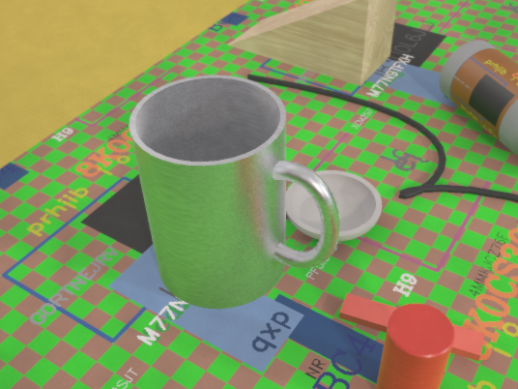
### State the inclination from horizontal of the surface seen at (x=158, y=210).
approx. 90 degrees

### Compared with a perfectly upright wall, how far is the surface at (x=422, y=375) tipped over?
approx. 0 degrees

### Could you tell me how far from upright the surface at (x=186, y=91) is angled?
approx. 0 degrees

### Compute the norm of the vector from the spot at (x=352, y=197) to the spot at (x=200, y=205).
approx. 0.154 m

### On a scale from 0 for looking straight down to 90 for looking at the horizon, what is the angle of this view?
approx. 48 degrees

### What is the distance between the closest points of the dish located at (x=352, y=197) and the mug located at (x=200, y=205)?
approx. 0.008 m

